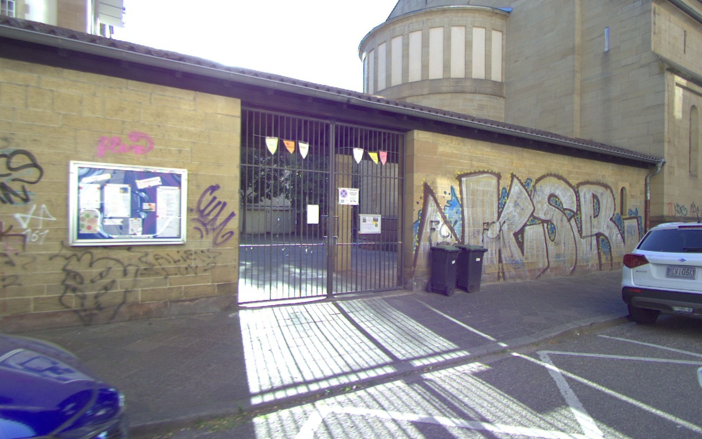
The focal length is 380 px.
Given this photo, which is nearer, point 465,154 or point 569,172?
point 465,154

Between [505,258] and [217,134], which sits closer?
[217,134]

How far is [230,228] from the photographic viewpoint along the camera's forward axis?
5834mm

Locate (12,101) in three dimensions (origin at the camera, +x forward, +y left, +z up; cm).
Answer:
(446, 400, 134)

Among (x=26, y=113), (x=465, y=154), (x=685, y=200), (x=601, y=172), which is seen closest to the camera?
(x=26, y=113)

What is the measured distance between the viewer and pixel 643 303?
18.6 feet

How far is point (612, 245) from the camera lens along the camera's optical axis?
11856 mm

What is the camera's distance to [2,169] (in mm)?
4432

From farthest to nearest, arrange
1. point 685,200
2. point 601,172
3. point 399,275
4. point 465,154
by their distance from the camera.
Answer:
point 685,200
point 601,172
point 465,154
point 399,275

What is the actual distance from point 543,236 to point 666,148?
6.75m

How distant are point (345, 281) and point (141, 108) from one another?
16.3ft

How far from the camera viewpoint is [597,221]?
37.3ft

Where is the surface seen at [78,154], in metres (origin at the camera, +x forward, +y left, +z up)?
(4.80, 3.46, 0.80)

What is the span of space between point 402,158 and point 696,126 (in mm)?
13738

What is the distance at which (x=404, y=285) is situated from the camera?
7794 mm

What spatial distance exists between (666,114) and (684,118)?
5.55ft

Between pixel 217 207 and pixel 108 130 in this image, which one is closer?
pixel 108 130

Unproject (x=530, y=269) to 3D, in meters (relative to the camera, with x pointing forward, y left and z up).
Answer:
(9.77, -4.57, -1.22)

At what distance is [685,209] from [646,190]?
2.54 m

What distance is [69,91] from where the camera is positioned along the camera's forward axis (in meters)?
4.75

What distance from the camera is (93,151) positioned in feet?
16.0

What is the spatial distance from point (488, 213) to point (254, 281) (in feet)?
18.0

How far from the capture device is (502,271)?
9.17 m
